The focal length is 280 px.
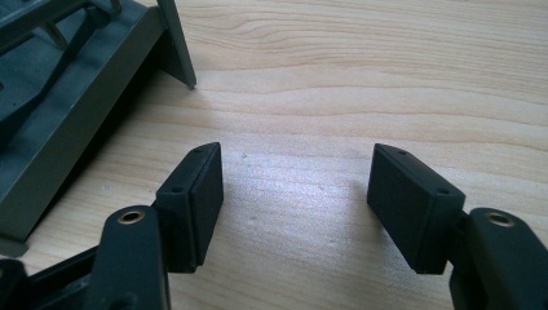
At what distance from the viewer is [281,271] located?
3.71 inches

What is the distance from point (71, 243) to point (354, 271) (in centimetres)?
9.9

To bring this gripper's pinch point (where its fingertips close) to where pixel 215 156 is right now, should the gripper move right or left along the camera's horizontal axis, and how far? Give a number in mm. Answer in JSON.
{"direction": "left", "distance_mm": 27}

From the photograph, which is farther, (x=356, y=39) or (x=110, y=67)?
(x=356, y=39)

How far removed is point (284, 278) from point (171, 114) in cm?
8.4

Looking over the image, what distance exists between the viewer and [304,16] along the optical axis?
0.524 ft

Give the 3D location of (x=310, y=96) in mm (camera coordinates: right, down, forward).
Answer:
(17, -27, 131)

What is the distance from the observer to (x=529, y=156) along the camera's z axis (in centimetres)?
11.6

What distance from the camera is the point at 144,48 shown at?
0.330 ft

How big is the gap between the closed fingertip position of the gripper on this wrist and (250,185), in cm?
1.9

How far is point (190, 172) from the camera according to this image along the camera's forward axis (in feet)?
0.237

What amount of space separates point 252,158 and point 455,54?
120 mm

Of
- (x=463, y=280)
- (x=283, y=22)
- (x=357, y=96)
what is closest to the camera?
(x=463, y=280)

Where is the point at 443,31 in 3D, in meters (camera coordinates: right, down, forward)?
(0.094, -0.068, 0.154)

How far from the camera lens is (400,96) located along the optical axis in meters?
0.131

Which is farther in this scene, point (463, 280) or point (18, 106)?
point (18, 106)

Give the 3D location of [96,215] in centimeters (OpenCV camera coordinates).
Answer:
(-6.6, 2.2, 10.3)

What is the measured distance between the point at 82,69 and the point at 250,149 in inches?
2.53

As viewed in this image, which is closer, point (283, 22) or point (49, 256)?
point (49, 256)

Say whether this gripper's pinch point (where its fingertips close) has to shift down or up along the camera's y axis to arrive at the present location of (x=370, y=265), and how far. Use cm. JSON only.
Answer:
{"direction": "down", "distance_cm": 3.1}

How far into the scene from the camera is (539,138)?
12.0cm

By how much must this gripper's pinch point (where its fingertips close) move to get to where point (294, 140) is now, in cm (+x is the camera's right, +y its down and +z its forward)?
(0.0, -1.3, 0.7)

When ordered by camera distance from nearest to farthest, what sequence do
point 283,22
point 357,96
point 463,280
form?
point 463,280, point 357,96, point 283,22

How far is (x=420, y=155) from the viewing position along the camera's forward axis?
11.6 cm

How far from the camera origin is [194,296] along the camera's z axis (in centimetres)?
9.1

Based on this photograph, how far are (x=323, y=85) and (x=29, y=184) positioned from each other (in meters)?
0.119
